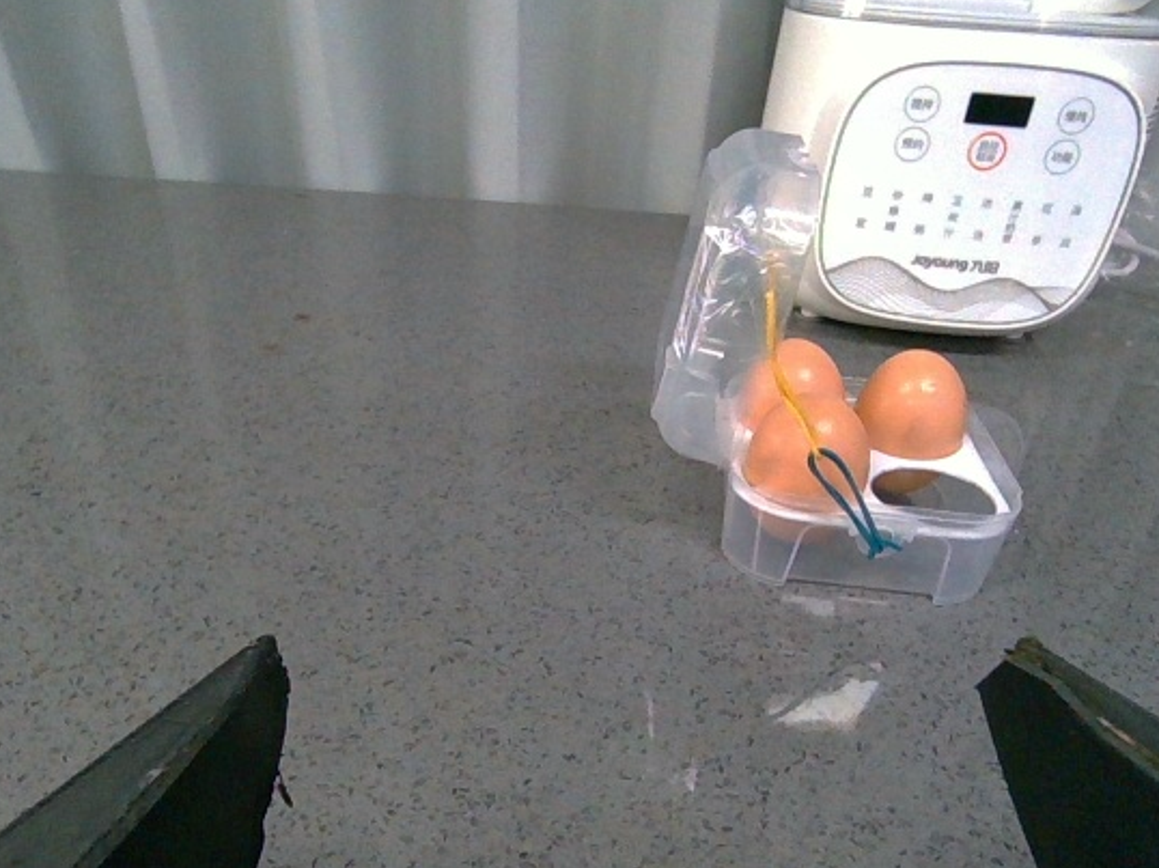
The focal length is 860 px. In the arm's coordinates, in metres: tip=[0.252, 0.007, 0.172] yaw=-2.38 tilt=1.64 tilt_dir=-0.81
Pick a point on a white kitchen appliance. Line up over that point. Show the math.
White kitchen appliance: at (974, 100)
Going straight down, the gripper lands: below the picture
Error right in the picture ≈ 0.197 m
Error up in the picture ≈ 0.385 m
Picture right, in the arm's axes = (cos(yaw), sin(yaw)) = (cos(-2.38), sin(-2.38)) = (-0.724, -0.690)
Picture up, in the arm's axes = (-sin(yaw), cos(yaw)) = (0.690, -0.724)
Move = error right × picture right + error up × picture up = 0.197 × (-0.724, -0.690) + 0.385 × (0.690, -0.724) = (0.123, -0.415) m
Goal = tip + move = (0.252, 0.007) + (0.123, -0.415) = (0.375, -0.408) m
Length of the move = √(0.123² + (-0.415)²) = 0.433 m
Lined up to begin with (within 0.02 m)? 0.433 ≥ 0.02, so no
